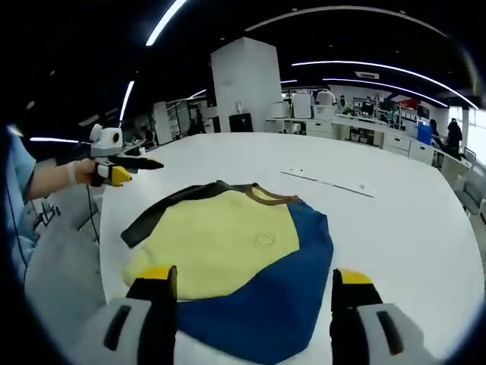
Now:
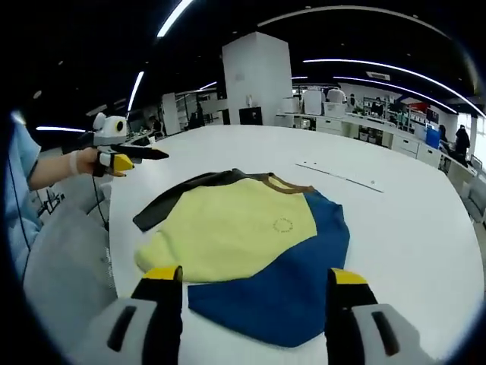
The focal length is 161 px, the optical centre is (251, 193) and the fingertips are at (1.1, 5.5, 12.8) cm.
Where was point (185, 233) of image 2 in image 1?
[169, 249]
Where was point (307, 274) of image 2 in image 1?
[288, 291]
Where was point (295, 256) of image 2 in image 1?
[276, 272]
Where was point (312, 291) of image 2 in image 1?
[293, 307]
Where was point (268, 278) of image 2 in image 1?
[248, 295]
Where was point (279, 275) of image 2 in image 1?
[260, 292]
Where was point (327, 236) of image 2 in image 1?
[310, 249]
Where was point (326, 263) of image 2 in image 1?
[309, 278]
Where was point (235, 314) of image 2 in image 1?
[215, 331]
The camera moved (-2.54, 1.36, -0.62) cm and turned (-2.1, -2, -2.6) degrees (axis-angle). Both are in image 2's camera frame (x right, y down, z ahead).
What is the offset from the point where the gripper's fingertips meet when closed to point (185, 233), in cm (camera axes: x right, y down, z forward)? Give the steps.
Same point in image 1: (169, 249)
Lens distortion: too large to triangulate
Depth by eye ≈ 24.8 cm
Right of the camera ≈ -11.1 cm
Down from the camera ≈ 6.6 cm
From the fingertips = (right, down, depth) − fingertips = (-11.1, 6.6, 24.8) − (1.1, 5.5, 12.8) = (-12.2, 1.1, 12.0) cm
Between the fingers? no
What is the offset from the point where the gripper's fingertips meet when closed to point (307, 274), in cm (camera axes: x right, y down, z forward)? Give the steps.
Same point in image 1: (288, 291)
Lens distortion: too large to triangulate
Depth by eye ≈ 16.5 cm
Right of the camera ≈ 6.7 cm
Down from the camera ≈ 9.6 cm
From the fingertips = (right, down, depth) − fingertips = (6.7, 9.6, 16.5) − (1.1, 5.5, 12.8) = (5.6, 4.1, 3.7) cm
Between the fingers? no
